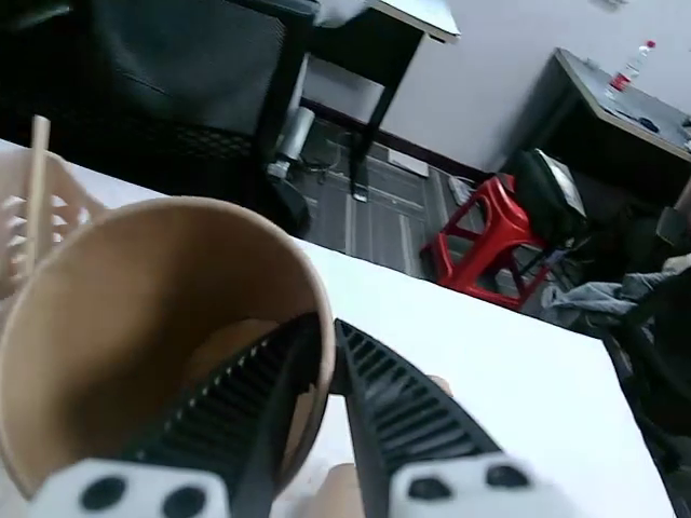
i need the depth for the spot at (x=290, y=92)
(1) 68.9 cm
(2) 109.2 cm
(1) 68.9 cm
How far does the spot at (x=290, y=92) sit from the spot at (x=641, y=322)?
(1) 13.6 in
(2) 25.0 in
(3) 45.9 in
(3) 45.9 in
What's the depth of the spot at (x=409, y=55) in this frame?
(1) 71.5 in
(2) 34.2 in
(1) 71.5 in
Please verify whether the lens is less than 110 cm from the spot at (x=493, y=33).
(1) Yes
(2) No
(2) No
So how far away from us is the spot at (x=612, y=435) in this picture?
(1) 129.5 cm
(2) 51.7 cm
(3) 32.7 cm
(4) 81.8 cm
(2) 51.7 cm
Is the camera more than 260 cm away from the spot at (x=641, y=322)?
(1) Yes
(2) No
(2) No
